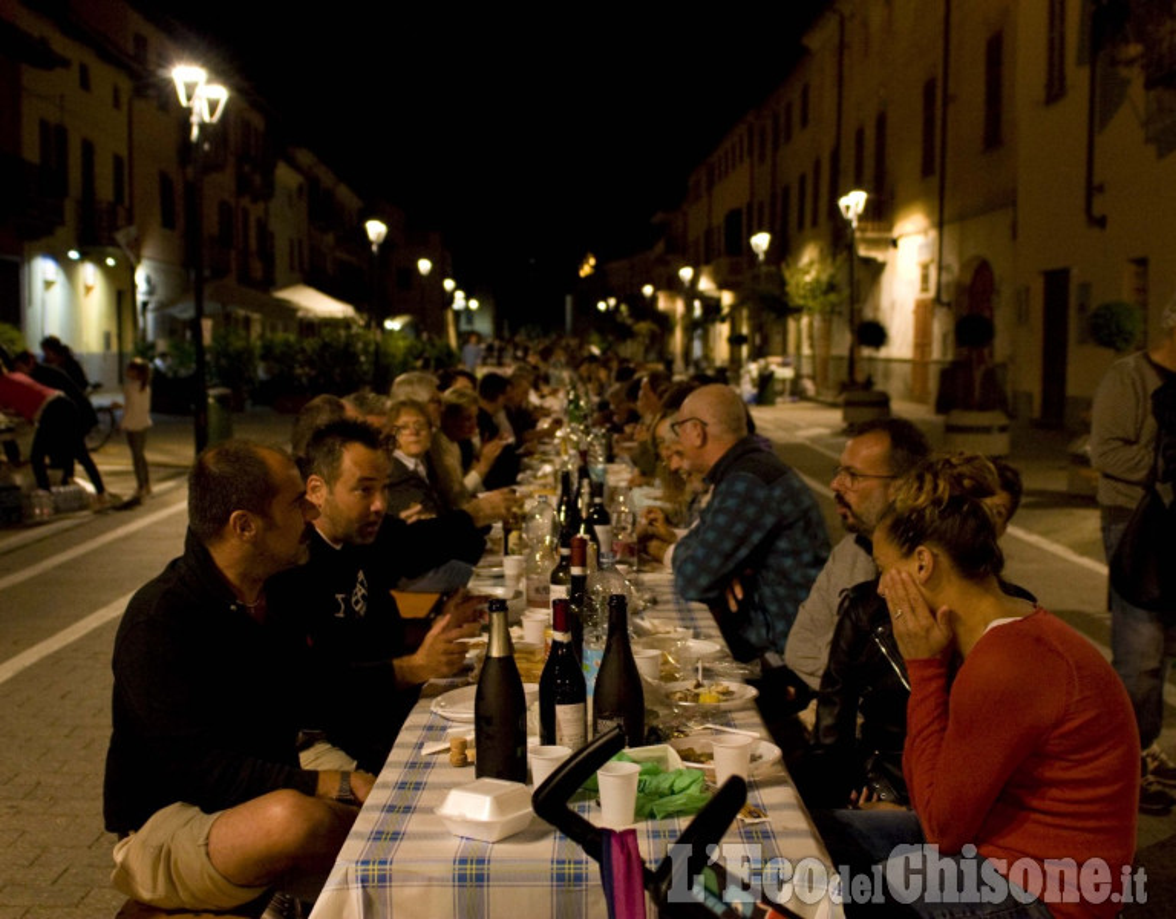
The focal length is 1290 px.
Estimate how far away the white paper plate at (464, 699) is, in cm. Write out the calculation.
Edge pixels: (430, 706), (536, 702)
True size ≈ 30.2 cm
Size in the image = √((536 − 430)² + (706 − 702)²) = 106 px
Depth = focal length × true size / size in the image = 1290 × 30.2 / 106 = 367.5 cm
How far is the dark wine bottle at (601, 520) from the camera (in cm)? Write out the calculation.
Edge pixels: (595, 482), (604, 558)
True size ≈ 39.0 cm
Size in the image = √((604 − 595)² + (558 − 482)²) = 77 px
Depth = focal length × true size / size in the image = 1290 × 39.0 / 77 = 653.4 cm
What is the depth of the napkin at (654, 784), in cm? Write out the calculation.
Edge pixels: (592, 776), (695, 812)
True size ≈ 24.4 cm
Size in the image = √((695 − 592)² + (812 − 776)²) = 109 px
Depth = focal length × true size / size in the image = 1290 × 24.4 / 109 = 288.8 cm
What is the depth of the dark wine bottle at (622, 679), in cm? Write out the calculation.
Edge pixels: (627, 598), (627, 745)
True size ≈ 37.6 cm
Size in the image = 745 − 598 = 147 px
Depth = focal length × true size / size in the image = 1290 × 37.6 / 147 = 330.0 cm
